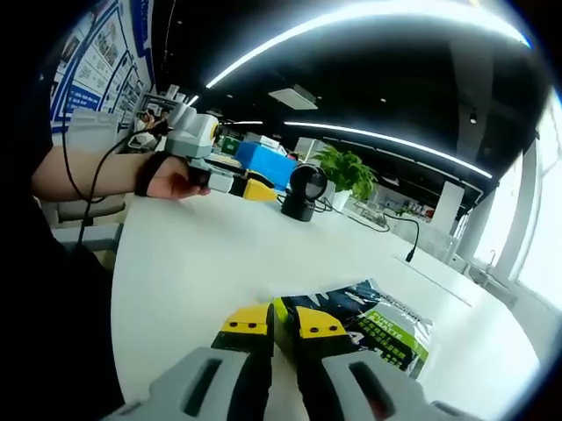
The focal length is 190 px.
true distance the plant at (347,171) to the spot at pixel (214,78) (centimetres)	470.2
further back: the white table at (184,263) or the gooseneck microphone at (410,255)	gooseneck microphone
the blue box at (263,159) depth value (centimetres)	68.4
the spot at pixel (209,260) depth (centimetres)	16.5
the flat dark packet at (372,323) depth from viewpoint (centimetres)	12.9
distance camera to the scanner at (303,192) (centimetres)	43.2
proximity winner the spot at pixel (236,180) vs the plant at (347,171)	spot at pixel (236,180)
